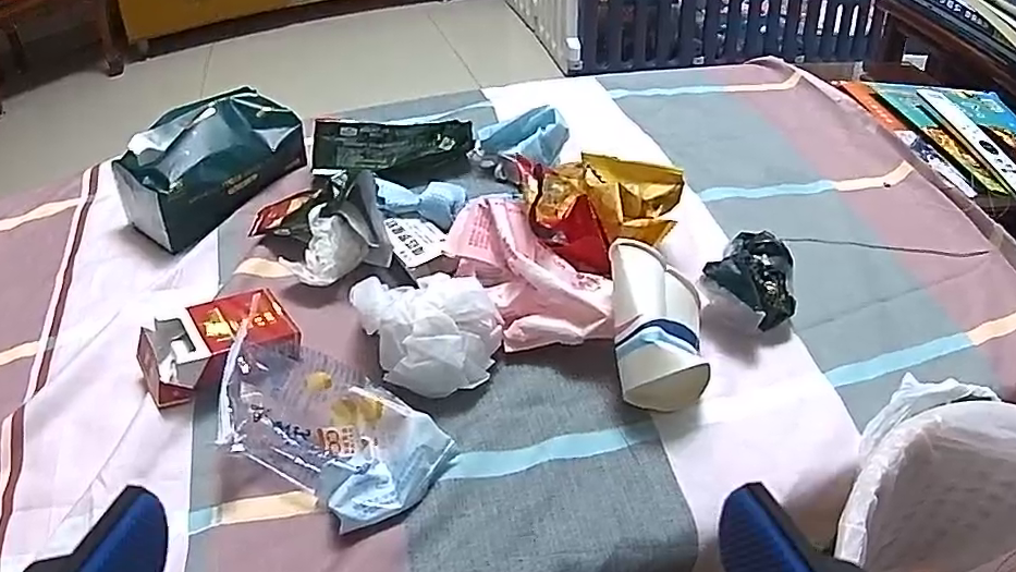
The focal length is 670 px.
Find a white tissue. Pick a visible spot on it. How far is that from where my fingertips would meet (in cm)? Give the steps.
Where the fingertips would meet: pixel (439, 478), depth ≈ 13.1 cm
White tissue: pixel (441, 327), depth ≈ 38.3 cm
Ahead = object depth − fingertip depth = 38.3 − 13.1 = 25.2 cm
Right of the fingertips ≈ 0.1 cm
Down from the fingertips ≈ -2.1 cm
Distance = √(ahead² + right² + down²) = √(25.2² + 0.1² + (-2.1)²) = 25.3 cm
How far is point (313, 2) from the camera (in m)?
2.410
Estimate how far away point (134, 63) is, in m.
2.210
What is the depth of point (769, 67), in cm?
73.7
